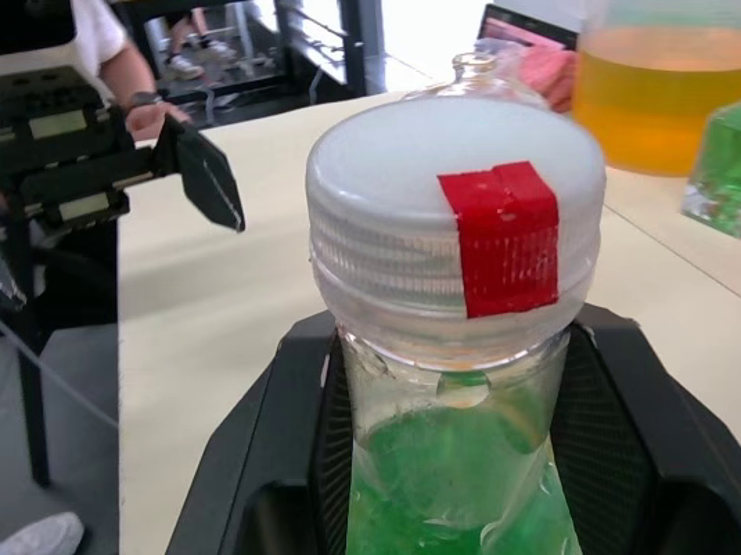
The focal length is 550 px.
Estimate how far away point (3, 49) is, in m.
0.197
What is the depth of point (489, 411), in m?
0.075
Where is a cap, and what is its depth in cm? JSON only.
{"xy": [454, 206], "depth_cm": 5.8}
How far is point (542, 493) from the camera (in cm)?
9.3
